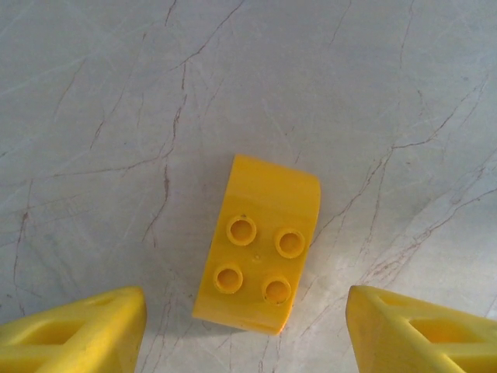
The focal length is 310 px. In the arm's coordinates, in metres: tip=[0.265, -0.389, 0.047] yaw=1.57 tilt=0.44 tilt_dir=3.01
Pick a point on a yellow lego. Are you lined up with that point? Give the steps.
Yellow lego: at (268, 217)
Spot straight below the gripper: (245, 295)
Gap right in the image ≈ 0.008 m
Gap up in the image ≈ 0.025 m
Image right, in the arm's axes = (cos(yaw), sin(yaw)) = (cos(1.57), sin(1.57)) = (0.001, 1.000)
Image up, in the arm's axes = (-sin(yaw), cos(yaw)) = (-1.000, 0.001)
Move = gap right × image right + gap up × image up = 0.008 × (0.001, 1.000) + 0.025 × (-1.000, 0.001) = (-0.025, 0.008) m
Target = tip + move = (0.265, -0.389) + (-0.025, 0.008) = (0.240, -0.381) m
Distance to move = √((-0.025)² + 0.008²) = 0.026 m
Lined up (within 0.02 m)? 0.026 ≥ 0.02, so no
